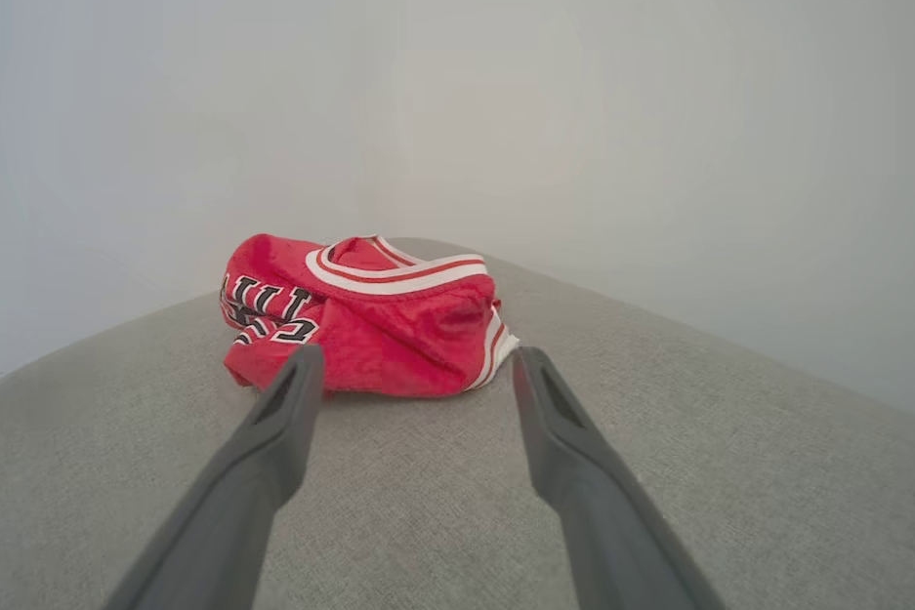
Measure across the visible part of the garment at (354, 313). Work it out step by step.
Physical span ≈ 19.0 cm
Edges: (220, 305), (503, 323)
Apparent span = √((503 - 220)² + (323 - 305)²) = 284 px
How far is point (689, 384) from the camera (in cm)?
30.4
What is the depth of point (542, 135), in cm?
60.8
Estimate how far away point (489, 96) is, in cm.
65.2
